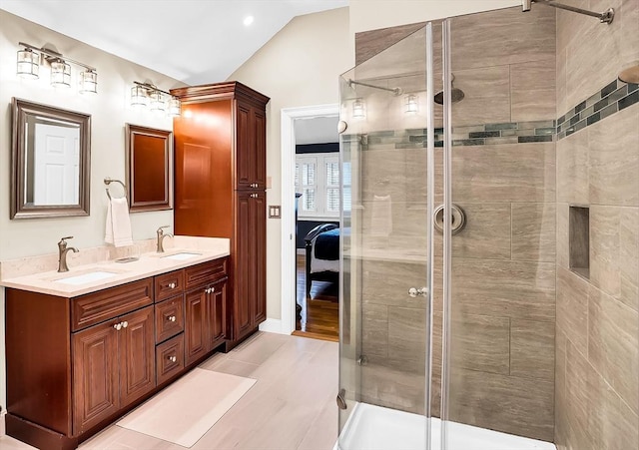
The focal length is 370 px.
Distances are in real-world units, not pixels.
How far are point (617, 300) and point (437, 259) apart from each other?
2.34 ft

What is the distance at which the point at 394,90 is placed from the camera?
1.87 m

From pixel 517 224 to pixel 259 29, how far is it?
2.77 m

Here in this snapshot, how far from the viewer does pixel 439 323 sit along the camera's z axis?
189cm

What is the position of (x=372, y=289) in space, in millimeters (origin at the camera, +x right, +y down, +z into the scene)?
(300, 365, 2102)

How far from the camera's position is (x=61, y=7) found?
7.36 feet

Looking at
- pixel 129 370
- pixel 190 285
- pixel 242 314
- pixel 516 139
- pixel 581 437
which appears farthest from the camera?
pixel 242 314

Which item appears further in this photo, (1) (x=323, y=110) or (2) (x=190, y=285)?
(1) (x=323, y=110)

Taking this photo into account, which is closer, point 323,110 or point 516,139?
point 516,139

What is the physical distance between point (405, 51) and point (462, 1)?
574mm

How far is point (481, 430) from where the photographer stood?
6.44 ft

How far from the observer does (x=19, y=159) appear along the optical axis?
84.6 inches

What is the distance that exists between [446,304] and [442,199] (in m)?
0.52

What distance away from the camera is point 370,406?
79.8 inches

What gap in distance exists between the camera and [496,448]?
1892 mm

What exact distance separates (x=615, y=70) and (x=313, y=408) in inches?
88.1

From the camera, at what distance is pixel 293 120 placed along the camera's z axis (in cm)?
359

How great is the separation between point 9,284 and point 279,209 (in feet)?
6.86

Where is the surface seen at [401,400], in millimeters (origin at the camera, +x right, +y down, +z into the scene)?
(417, 889, 1893)

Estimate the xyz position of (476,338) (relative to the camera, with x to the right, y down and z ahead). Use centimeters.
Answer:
(83, 60, 198)

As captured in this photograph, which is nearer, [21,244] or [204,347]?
[21,244]

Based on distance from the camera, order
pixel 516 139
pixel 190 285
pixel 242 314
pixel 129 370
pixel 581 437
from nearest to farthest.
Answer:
pixel 581 437 < pixel 516 139 < pixel 129 370 < pixel 190 285 < pixel 242 314

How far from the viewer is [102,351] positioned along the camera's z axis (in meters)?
2.04
